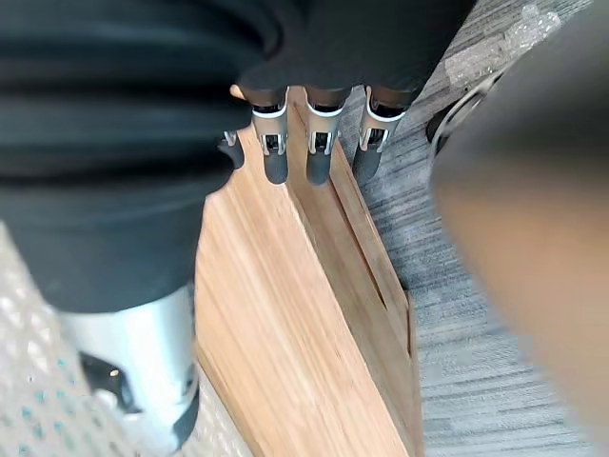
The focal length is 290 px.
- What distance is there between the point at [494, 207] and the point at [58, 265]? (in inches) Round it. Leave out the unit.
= 4
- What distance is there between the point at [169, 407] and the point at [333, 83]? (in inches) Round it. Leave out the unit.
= 4
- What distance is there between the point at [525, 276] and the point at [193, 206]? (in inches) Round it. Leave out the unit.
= 3
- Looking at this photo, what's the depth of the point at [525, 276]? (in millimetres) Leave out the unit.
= 78
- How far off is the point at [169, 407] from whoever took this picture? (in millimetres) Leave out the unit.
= 69
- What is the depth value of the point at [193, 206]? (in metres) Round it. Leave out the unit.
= 0.06
